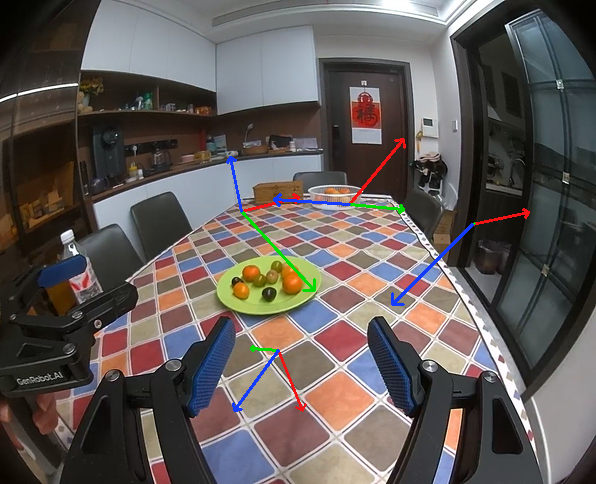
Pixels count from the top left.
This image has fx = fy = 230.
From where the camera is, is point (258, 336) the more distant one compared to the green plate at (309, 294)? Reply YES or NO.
NO

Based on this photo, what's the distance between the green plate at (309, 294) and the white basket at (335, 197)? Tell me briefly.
Somewhere around 0.6 metres.

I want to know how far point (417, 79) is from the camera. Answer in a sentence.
The depth is 1.7 metres.

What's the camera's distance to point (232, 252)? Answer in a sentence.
It's 0.7 metres away.

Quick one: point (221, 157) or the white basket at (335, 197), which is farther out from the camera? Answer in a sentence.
The more distant is point (221, 157).

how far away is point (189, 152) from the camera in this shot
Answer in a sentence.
Its depth is about 2.0 metres.

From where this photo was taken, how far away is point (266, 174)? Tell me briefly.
Close to 2.1 metres.

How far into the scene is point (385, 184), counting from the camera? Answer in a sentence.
Its depth is about 2.4 metres.

